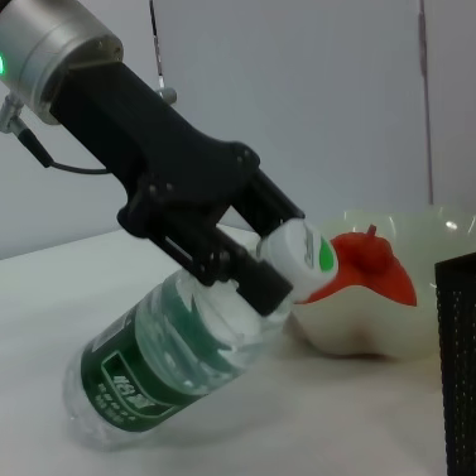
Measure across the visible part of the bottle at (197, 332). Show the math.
Physical size: about 5.6 cm
Edge pixels: (164, 282), (229, 381)
Apparent size = sqrt((229 - 164)^2 + (381 - 282)^2) = 118 px
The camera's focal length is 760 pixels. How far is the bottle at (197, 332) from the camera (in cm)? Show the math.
Depth = focal length * physical size / apparent size = 760 * 5.6 / 118 = 36.1 cm
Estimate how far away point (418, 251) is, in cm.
60.4
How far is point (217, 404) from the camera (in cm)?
46.4
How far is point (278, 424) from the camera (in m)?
0.431
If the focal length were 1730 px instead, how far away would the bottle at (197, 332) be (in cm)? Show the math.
Depth = focal length * physical size / apparent size = 1730 * 5.6 / 118 = 82.1 cm
